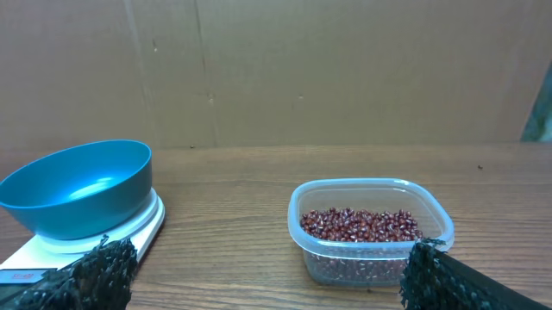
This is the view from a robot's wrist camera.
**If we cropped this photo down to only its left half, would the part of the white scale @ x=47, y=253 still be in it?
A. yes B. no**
A

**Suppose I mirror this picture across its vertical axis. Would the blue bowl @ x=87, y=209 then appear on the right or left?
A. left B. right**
B

